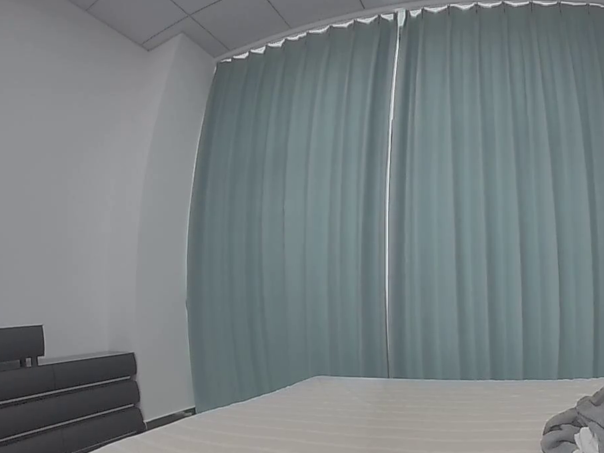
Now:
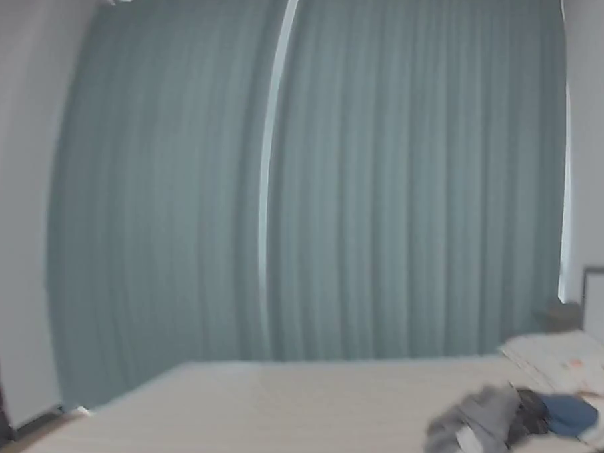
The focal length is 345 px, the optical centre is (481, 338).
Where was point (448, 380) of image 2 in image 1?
[563, 395]
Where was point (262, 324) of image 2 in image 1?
[387, 345]
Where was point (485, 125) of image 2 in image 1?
[588, 154]
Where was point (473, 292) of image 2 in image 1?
[586, 315]
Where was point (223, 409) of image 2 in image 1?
[352, 408]
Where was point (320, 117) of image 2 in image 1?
[435, 158]
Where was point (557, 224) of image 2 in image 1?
out of view
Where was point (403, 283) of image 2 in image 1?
[518, 307]
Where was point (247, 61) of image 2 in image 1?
[364, 112]
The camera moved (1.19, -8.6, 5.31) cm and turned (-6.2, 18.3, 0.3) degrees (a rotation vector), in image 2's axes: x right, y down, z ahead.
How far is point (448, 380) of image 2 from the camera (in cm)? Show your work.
Match in image 1: (563, 395)
Lens distortion: small
Without the rotation = (563, 395) rotated by (6.2, -18.3, -0.3) degrees = (451, 356)
Disparity in y = 356 - 380 = -24 px
Pixels from centre = 356 - 338 = 18 px
Depth = (focal length · move down - pixels from centre · move ahead) / disparity = (345 · (-8.6) - 18 · 5.31) / (-24) = (-2967 - 95.58) / (-24) = -3062.58 / (-24) = 127.6 cm
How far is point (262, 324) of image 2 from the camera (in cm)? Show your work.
Match in image 1: (387, 345)
Lens distortion: too large to triangulate
Depth by eye ≈ 166.0 cm
